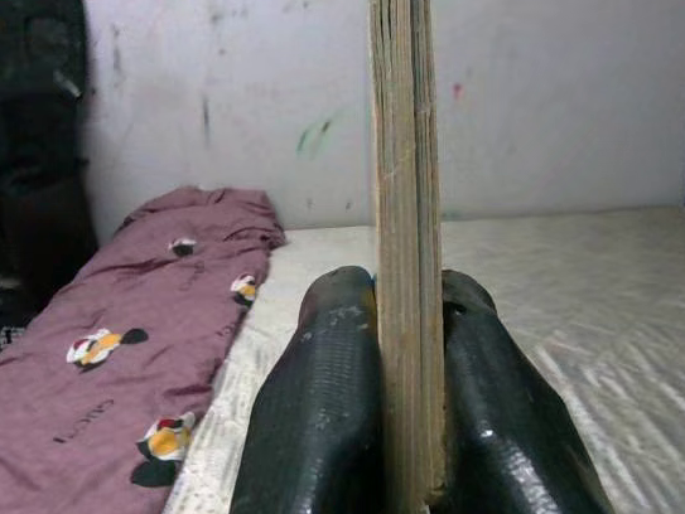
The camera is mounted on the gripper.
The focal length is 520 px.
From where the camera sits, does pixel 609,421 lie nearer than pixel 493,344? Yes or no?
no
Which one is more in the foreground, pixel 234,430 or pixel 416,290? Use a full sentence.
From the camera's viewpoint, the closer of pixel 234,430 and pixel 416,290 is pixel 416,290.
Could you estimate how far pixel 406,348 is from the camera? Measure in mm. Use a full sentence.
From the viewpoint of this photo, pixel 406,348 is 65mm away.
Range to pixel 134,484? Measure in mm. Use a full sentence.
From the viewpoint of this photo, pixel 134,484 is 602mm away.
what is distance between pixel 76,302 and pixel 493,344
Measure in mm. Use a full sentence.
The vector from pixel 76,302 to pixel 493,344 has a length of 1171mm.
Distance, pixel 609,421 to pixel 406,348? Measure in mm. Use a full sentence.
Going straight from pixel 609,421 to pixel 406,348 covers 714mm.
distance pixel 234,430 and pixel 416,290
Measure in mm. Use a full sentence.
The actual distance between pixel 234,430 and pixel 416,290 is close to 701mm.
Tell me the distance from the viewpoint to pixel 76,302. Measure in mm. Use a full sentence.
Judging by eye, pixel 76,302 is 1082mm from the camera.
